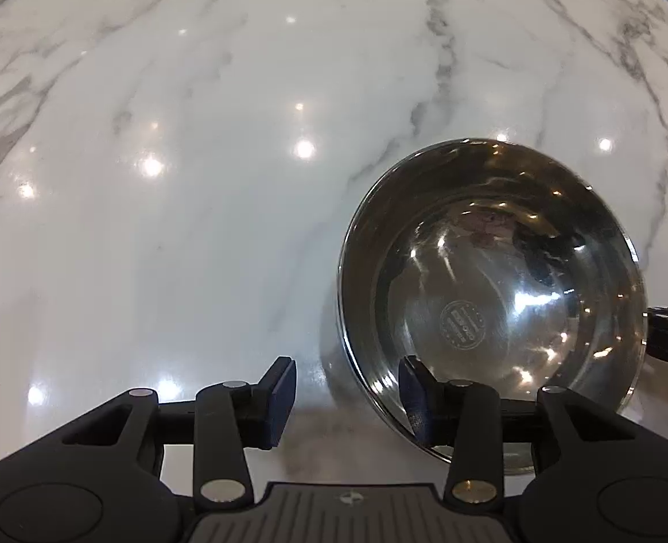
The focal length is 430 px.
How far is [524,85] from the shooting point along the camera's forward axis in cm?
27.0

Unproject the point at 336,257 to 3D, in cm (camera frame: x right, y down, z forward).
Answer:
(0.1, -0.7, 22.1)

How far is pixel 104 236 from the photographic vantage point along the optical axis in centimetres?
21.6

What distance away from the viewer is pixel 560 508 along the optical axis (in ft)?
0.165

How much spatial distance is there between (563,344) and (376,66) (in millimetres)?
208

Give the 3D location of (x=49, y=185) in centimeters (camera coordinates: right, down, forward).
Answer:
(-18.0, -5.3, 22.3)

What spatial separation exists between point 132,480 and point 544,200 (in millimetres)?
169

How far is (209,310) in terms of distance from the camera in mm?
208

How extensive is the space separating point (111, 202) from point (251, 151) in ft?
0.287

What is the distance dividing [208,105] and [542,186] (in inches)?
7.80

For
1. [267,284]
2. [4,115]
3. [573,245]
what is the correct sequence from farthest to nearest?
[4,115] → [267,284] → [573,245]

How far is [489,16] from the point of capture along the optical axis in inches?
11.56

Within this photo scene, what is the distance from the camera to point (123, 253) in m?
0.214

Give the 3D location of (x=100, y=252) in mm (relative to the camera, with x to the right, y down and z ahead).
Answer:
(-129, -10, 213)

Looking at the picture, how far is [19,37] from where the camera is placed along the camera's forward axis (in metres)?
0.267

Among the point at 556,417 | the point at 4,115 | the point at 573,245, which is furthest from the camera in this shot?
the point at 4,115

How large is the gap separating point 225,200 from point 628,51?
396mm

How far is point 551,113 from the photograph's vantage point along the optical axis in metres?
0.264

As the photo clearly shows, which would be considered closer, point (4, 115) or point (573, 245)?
point (573, 245)

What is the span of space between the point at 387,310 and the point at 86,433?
0.378 feet

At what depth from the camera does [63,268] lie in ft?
0.684

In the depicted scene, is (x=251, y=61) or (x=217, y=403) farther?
(x=251, y=61)

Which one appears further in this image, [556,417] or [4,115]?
[4,115]
